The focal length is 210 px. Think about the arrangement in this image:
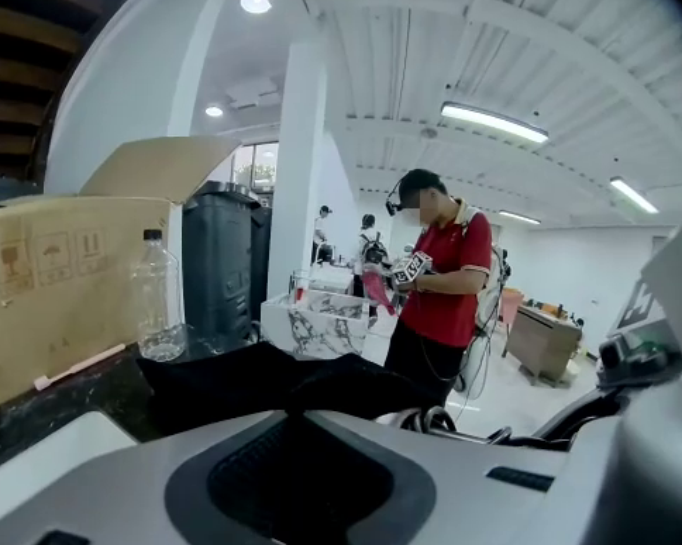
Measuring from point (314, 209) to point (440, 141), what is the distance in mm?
2451

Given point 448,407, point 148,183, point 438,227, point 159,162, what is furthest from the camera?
point 448,407

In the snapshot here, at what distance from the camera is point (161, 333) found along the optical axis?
0.273 m

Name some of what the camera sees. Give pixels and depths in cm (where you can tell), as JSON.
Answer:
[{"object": "plastic bottle", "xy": [157, 297], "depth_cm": 26.4}, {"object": "dark bin", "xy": [223, 262], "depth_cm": 92.4}, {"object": "cardboard box", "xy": [6, 297]}]

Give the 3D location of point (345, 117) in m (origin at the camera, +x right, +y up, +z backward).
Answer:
(0.135, 2.108, -2.670)

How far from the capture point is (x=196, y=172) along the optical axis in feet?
1.296

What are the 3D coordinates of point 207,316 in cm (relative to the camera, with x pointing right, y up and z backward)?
(-62.4, -19.5, -86.3)

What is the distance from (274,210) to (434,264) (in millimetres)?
1001

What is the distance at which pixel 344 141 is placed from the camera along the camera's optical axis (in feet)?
10.470

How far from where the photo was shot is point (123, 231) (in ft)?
0.777

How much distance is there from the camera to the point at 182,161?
41.6 centimetres

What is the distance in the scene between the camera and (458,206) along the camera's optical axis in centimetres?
90.0

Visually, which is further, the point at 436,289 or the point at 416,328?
the point at 416,328

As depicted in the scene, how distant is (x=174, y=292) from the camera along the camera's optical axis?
29.1 cm

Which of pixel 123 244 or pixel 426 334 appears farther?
pixel 426 334

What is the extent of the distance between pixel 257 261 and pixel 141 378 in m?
1.287

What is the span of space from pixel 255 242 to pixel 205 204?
2.207ft

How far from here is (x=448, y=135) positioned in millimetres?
2688
